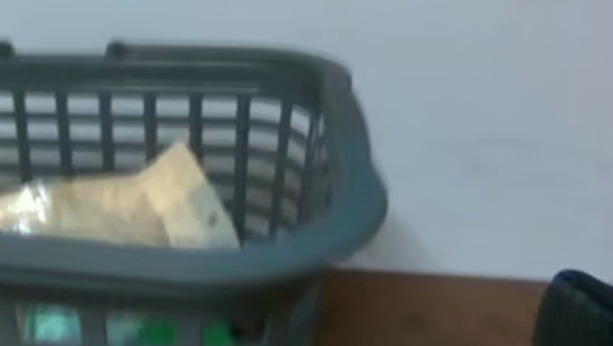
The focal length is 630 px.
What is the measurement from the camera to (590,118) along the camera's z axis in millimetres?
645

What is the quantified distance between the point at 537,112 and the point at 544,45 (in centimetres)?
6.7

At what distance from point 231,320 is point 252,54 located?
0.923 feet

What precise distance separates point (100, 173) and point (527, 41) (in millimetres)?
408

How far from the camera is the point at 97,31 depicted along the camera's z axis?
0.603 meters

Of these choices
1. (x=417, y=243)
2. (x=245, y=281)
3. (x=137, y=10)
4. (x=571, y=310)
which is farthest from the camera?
(x=417, y=243)

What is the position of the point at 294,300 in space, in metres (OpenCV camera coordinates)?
(-0.005, 0.044, 0.224)

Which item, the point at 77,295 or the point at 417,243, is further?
the point at 417,243

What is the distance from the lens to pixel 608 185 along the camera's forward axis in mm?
676

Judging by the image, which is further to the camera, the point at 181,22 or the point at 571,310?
the point at 181,22

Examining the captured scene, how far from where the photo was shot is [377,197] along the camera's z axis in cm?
25.1

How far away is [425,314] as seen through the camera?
65.5 centimetres

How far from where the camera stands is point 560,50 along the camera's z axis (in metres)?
0.616

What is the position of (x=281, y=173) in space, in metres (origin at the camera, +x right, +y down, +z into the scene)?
(-0.020, 0.000, 0.468)

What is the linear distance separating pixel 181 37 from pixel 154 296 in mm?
440

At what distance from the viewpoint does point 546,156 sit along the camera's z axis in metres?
0.663

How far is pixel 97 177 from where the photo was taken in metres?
0.489

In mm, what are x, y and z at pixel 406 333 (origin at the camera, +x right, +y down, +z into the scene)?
(89, 148, 629)

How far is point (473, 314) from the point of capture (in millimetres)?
661

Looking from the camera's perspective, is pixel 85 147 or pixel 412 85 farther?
pixel 412 85

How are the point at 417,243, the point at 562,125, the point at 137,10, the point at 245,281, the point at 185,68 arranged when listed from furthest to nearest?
the point at 417,243 → the point at 562,125 → the point at 137,10 → the point at 185,68 → the point at 245,281

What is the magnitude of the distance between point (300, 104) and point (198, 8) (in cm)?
20.8

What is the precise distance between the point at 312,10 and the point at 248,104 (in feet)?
0.554
